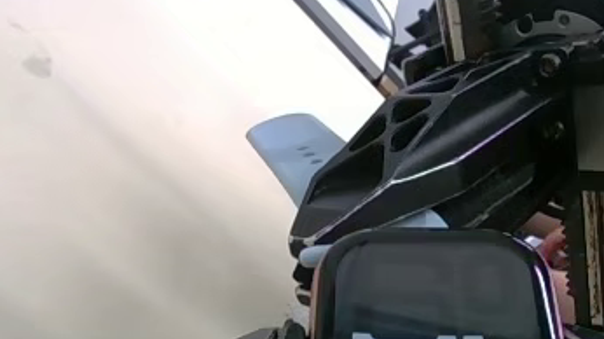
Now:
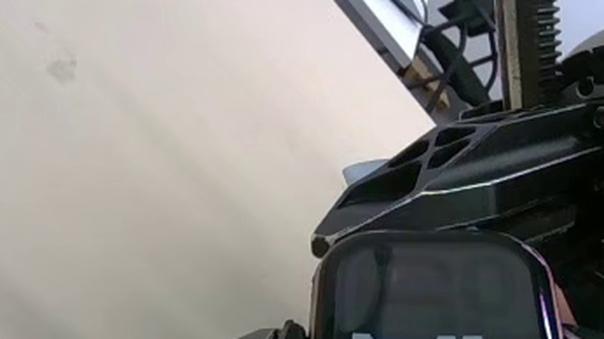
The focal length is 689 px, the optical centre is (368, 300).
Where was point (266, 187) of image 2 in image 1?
[242, 181]
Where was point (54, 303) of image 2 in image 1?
[39, 282]
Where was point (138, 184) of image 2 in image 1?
[117, 175]
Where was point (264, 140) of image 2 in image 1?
[239, 138]
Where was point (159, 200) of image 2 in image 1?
[138, 190]
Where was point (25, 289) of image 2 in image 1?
[9, 268]
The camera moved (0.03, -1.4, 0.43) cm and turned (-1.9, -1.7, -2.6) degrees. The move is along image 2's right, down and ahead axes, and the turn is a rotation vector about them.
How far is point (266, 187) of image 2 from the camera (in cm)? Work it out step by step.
In image 1: (242, 181)
Lens distortion: small
Without the rotation = (242, 181) rotated by (1.9, 1.7, 2.6) degrees = (268, 153)
Parallax in y = 153 - 187 = -34 px
Pixels from centre = 153 - 300 = -147 px
Depth = (focal length * move down - pixels from centre * move ahead) / parallax = (689 * (-1.4) - (-147) * 0.43) / (-34) = (-964.6 - (-63.21)) / (-34) = -901.39 / (-34) = 26.5 cm
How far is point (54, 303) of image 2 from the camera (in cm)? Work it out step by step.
In image 1: (39, 282)
Lens distortion: small
Without the rotation = (39, 282) rotated by (1.9, 1.7, 2.6) degrees = (65, 245)
Parallax in y = 245 - 303 = -58 px
Pixels from centre = 245 - 300 = -55 px
Depth = (focal length * move down - pixels from centre * move ahead) / parallax = (689 * (-1.4) - (-55) * 0.43) / (-58) = (-964.6 - (-23.65)) / (-58) = -940.95 / (-58) = 16.2 cm
